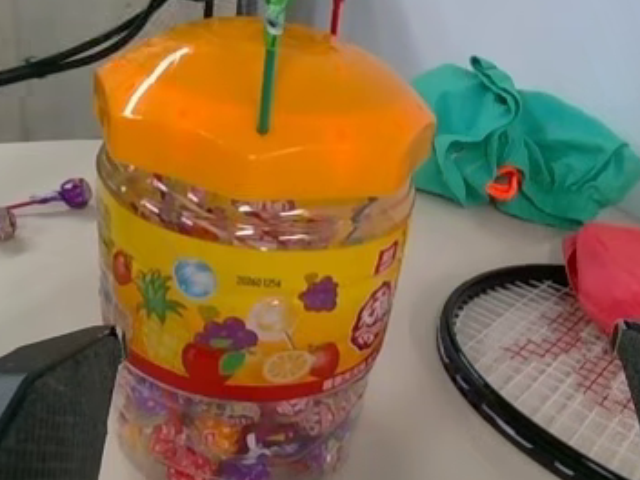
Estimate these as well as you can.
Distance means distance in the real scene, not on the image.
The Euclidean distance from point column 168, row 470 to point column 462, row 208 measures 460 mm.
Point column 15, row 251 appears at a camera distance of 515 mm.
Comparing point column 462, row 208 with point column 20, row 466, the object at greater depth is point column 462, row 208.
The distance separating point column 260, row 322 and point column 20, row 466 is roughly 230 mm.
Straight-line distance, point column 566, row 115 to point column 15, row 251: 559 mm.
